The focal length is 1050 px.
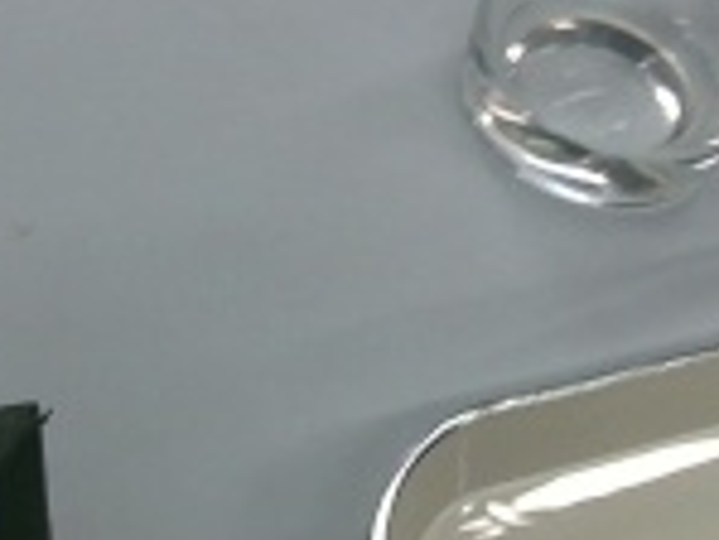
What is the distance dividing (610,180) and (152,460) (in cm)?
12.0

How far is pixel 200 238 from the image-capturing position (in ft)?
0.706

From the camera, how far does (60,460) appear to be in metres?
0.182

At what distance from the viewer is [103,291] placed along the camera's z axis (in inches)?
8.03

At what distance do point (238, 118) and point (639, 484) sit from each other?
0.382 feet

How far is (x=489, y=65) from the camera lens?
0.239 meters

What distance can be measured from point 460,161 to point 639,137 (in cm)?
3.9

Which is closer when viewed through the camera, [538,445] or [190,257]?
[538,445]

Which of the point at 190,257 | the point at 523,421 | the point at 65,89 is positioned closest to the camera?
the point at 523,421

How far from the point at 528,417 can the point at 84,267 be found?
9.1 centimetres

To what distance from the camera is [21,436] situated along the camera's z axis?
0.087m

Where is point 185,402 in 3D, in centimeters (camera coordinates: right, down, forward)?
(-3.2, 2.5, 19.2)

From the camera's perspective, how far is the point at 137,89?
23.7 cm

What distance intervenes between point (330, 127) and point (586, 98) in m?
0.056

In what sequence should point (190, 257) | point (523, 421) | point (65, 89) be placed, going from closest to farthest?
point (523, 421)
point (190, 257)
point (65, 89)

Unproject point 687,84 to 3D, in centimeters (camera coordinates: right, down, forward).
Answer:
(6.4, -3.6, 21.3)

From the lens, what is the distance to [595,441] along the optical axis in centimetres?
19.0

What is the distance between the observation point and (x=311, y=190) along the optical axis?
228 millimetres

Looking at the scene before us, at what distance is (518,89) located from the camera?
234 millimetres

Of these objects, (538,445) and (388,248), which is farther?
(388,248)

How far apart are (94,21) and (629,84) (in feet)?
0.396

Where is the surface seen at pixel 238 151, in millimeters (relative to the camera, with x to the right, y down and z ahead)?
(-26, -25, 231)

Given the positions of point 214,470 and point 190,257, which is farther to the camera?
point 190,257
